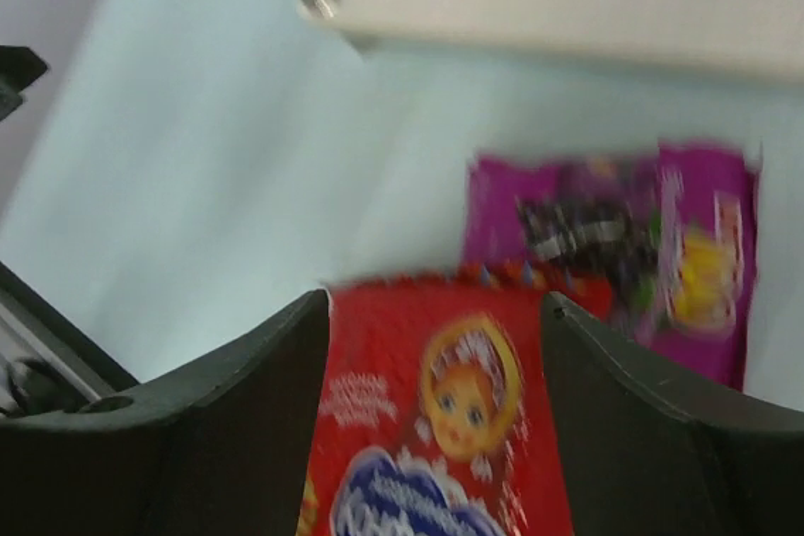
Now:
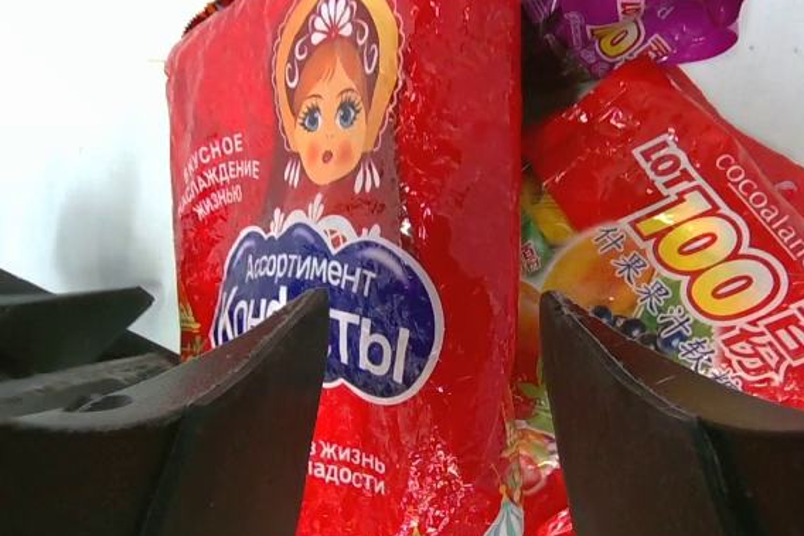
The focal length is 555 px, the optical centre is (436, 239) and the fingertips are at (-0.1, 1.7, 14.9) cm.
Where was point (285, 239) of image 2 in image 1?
[409, 475]
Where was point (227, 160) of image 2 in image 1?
[370, 393]
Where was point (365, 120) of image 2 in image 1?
[488, 430]
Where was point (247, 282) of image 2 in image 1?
[370, 489]
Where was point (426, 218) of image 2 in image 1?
[522, 522]
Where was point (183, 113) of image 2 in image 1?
[342, 341]
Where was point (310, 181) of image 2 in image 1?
[437, 444]
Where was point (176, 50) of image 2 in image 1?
[344, 291]
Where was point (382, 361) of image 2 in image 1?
out of view
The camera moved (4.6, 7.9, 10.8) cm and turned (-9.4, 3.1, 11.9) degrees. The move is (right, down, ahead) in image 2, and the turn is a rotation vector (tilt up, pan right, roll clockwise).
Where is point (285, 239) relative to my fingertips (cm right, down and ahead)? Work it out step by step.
Same point in image 1: (409, 475)
Lens distortion: small
Corrected for the turn = (409, 475) rotated by (9.4, -3.1, -11.9) degrees = (419, 378)
Parallax in y = 378 - 239 = 139 px
Pixels from centre = 378 - 239 = 139 px
Depth = (focal length * move down - pixels from centre * move ahead) / parallax = (555 * 7.9 - 139 * 10.8) / 139 = (4384.5 - 1501.2) / 139 = 2883.3 / 139 = 20.7 cm
Right of the camera = (x - centre x) * depth / focal length = (285 - 436) * 20.7 / 555 = -5.6 cm
Down from the camera = (y - centre y) * depth / focal length = (239 - 239) * 20.7 / 555 = 0.0 cm
Offset = (right, down, depth) - fingertips = (-5.6, 0.0, 20.7) - (-0.1, 1.7, 14.9) = (-5.5, -1.7, 5.8) cm
Between the fingers? no
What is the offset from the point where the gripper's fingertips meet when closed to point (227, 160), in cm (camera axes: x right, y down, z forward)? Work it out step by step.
Same point in image 1: (370, 393)
Lens distortion: small
Corrected for the turn = (370, 393) rotated by (9.4, -3.1, -11.9) degrees = (365, 313)
Parallax in y = 313 - 160 = 153 px
Pixels from centre = 313 - 239 = 74 px
Depth = (focal length * move down - pixels from centre * move ahead) / parallax = (555 * 7.9 - 74 * 10.8) / 153 = (4384.5 - 799.2) / 153 = 3585.3 / 153 = 23.4 cm
Right of the camera = (x - centre x) * depth / focal length = (227 - 436) * 23.4 / 555 = -8.8 cm
Down from the camera = (y - centre y) * depth / focal length = (160 - 239) * 23.4 / 555 = -3.3 cm
Offset = (right, down, depth) - fingertips = (-8.8, -3.3, 23.4) - (-0.1, 1.7, 14.9) = (-8.7, -5.0, 8.5) cm
Between the fingers? no
